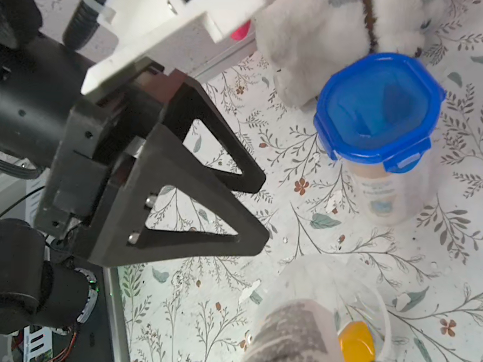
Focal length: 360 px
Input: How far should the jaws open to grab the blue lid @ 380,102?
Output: 8.4 centimetres.
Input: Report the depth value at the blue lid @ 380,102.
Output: 25.7 centimetres.
